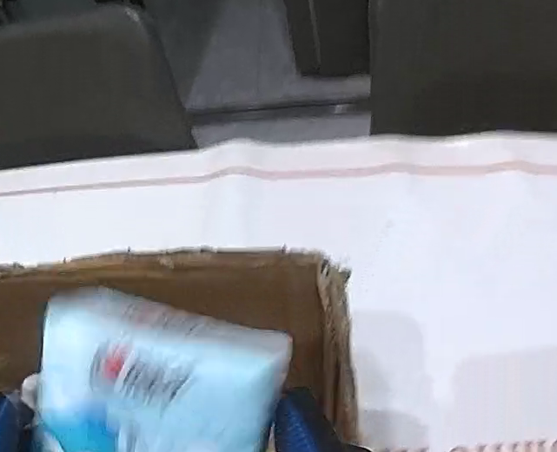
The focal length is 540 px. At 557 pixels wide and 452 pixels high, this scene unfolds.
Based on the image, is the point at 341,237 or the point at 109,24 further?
the point at 109,24

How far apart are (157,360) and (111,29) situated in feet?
1.24

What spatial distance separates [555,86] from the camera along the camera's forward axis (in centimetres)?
43.5

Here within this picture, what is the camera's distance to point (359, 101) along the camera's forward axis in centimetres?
158.3

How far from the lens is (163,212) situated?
40.6 cm

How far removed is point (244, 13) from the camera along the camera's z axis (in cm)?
200.7

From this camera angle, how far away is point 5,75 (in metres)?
0.44

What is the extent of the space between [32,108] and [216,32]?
1606 mm

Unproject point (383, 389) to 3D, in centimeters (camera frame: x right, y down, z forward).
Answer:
(6.5, 9.3, 30.0)

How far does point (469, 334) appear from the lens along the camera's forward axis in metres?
0.32

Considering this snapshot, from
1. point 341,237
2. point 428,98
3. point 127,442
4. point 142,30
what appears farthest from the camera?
point 428,98

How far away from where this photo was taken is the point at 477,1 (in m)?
0.41

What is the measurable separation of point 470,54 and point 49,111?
38.0 centimetres

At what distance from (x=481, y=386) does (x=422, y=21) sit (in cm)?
28.9

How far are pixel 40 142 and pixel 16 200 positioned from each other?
0.07 metres

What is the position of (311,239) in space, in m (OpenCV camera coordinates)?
(0.023, 0.009, 0.374)

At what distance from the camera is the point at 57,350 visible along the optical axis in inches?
4.08

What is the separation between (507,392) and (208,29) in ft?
6.28

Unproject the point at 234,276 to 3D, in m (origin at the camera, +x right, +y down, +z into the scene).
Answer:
(-0.016, 0.018, 0.190)

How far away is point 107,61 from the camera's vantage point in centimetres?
42.2

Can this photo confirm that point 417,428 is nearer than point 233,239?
Yes

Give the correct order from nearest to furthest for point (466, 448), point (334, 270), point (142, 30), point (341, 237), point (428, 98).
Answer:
point (334, 270) → point (466, 448) → point (341, 237) → point (142, 30) → point (428, 98)

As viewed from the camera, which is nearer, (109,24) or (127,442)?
(127,442)
